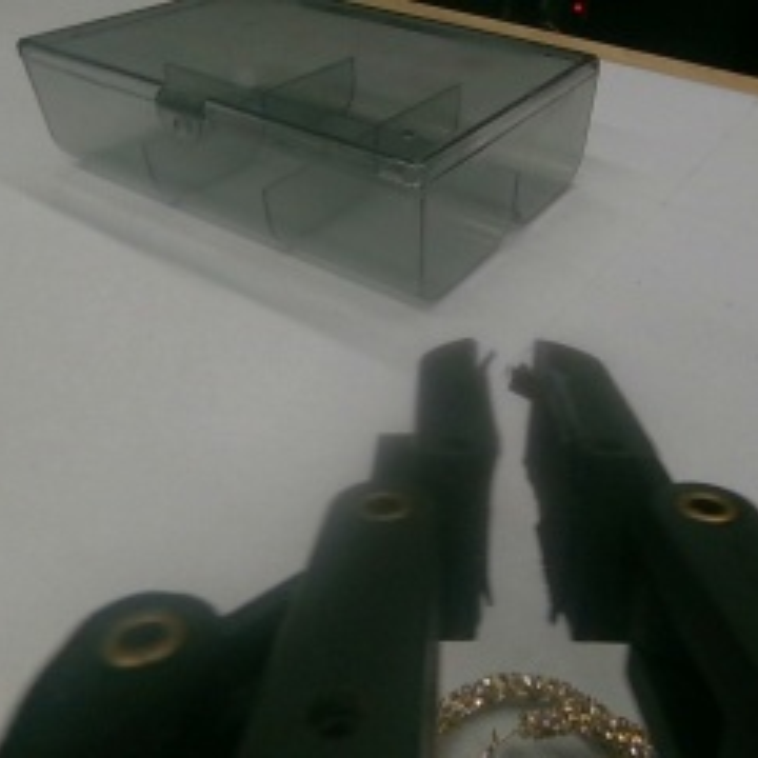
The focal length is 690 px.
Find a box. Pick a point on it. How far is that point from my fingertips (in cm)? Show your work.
Where the fingertips would meet: at (504, 418), depth ~ 11.2 cm
Box: at (364, 134), depth ~ 19.6 cm
Ahead = object depth - fingertip depth = 19.6 - 11.2 = 8.4 cm
Right of the fingertips ~ -3.3 cm
Down from the fingertips ~ -7.6 cm
Straight-line distance = sqrt(ahead**2 + right**2 + down**2) = sqrt(8.4**2 + (-3.3)**2 + (-7.6)**2) = 11.8 cm
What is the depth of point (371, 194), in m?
0.20
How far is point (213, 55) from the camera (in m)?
0.29
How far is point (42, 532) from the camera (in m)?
0.15
